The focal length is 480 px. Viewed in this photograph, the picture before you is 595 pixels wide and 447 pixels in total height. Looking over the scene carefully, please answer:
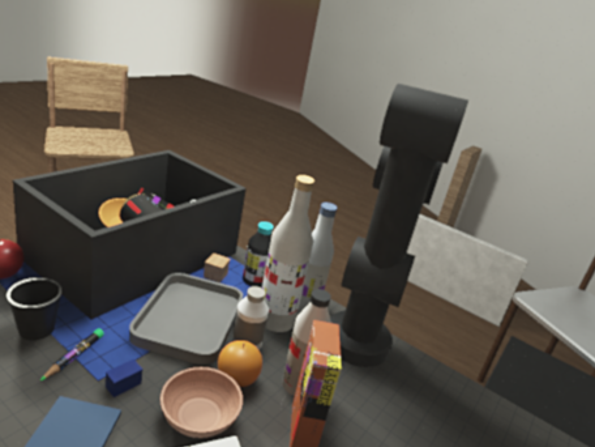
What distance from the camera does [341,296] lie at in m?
2.588

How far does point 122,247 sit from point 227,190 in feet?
1.022

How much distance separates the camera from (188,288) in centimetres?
98.4

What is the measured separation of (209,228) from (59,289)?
324 mm

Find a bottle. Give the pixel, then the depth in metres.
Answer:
(257, 255), 1.001 metres

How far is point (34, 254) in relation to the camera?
0.921 m

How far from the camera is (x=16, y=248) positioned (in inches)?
35.10

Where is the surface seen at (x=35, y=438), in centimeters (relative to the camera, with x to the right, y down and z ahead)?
(-34.3, 28.1, 63.1)

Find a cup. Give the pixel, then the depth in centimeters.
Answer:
(34, 316), 75.5 centimeters

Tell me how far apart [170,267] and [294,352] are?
341 mm

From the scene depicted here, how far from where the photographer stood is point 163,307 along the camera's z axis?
91.5 cm

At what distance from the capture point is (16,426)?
2.128 feet

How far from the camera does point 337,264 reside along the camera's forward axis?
2.870m

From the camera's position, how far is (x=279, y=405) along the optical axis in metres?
0.772

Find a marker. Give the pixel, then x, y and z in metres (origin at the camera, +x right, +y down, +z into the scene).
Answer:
(75,353), at (-0.352, 0.205, 0.759)

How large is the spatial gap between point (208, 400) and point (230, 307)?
233 millimetres

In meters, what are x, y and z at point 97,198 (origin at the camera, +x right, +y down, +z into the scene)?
(-0.445, -0.056, 1.055)
